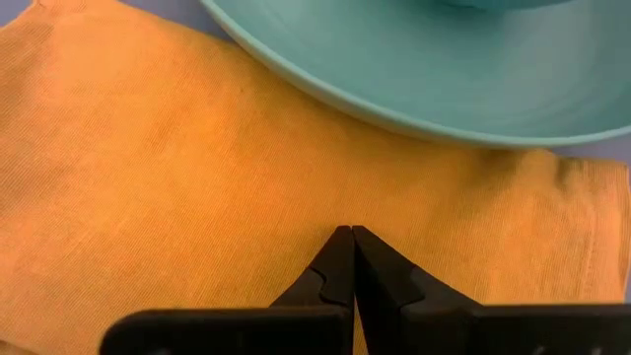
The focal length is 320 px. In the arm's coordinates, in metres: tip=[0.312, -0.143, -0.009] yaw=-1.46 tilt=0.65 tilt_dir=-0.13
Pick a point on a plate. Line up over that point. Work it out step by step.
Plate: pixel (511, 78)
Spot straight below the gripper: (347, 236)
Error right in the picture ≈ 0.071 m
Error up in the picture ≈ 0.067 m
Picture right, in the arm's axes = (cos(yaw), sin(yaw)) = (cos(-1.46), sin(-1.46)) = (0.111, -0.994)
Picture up, in the arm's axes = (-sin(yaw), cos(yaw)) = (0.994, 0.111)
Move = error right × picture right + error up × picture up = 0.071 × (0.111, -0.994) + 0.067 × (0.994, 0.111) = (0.074, -0.063) m
New position = tip + move = (0.312, -0.143) + (0.074, -0.063) = (0.386, -0.206) m
Distance to move = √(0.074² + (-0.063)²) = 0.097 m
Lined up to begin with (within 0.02 m)? 0.097 ≥ 0.02, so no
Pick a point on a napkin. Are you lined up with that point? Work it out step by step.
Napkin: pixel (187, 176)
Spot straight below the gripper: (347, 236)
Error right in the picture ≈ -0.054 m
Error up in the picture ≈ 0.020 m
Picture right, in the arm's axes = (cos(yaw), sin(yaw)) = (cos(-1.46), sin(-1.46)) = (0.111, -0.994)
Picture up, in the arm's axes = (-sin(yaw), cos(yaw)) = (0.994, 0.111)
Move = error right × picture right + error up × picture up = -0.054 × (0.111, -0.994) + 0.020 × (0.994, 0.111) = (0.014, 0.056) m
New position = tip + move = (0.312, -0.143) + (0.014, 0.056) = (0.326, -0.087) m
Distance to move = √(0.014² + 0.056²) = 0.058 m
Lined up (within 0.02 m)? 0.058 ≥ 0.02, so no
